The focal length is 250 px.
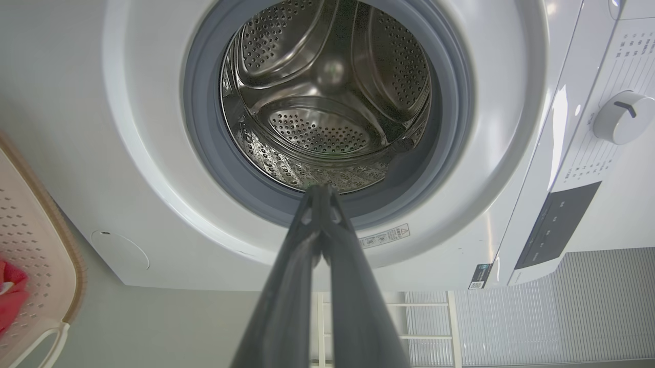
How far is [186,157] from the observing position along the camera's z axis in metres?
0.348

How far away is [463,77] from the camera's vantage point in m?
0.264

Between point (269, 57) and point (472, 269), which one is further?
point (269, 57)

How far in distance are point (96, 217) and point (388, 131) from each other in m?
0.656

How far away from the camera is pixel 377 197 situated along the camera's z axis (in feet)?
1.294

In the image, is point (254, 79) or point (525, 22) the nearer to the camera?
point (525, 22)

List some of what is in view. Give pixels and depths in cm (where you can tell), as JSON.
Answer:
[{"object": "control knob", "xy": [622, 116]}, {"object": "drum", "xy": [327, 102], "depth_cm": 67.1}]

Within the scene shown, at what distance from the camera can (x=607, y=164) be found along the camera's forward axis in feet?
1.004

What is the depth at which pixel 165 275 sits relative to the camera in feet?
1.556

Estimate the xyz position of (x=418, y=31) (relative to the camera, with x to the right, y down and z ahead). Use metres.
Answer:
(0.091, -0.144, 0.245)

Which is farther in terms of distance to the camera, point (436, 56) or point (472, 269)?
point (472, 269)

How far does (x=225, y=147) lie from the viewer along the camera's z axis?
367mm

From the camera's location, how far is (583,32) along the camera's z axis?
0.725 feet

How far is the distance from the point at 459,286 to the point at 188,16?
1.760 ft

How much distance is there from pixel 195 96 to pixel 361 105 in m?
0.453

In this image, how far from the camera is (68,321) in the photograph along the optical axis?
0.300 meters

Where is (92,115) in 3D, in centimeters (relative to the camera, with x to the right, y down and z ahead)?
(-28.7, -7.7, 30.1)

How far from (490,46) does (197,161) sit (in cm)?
37.5
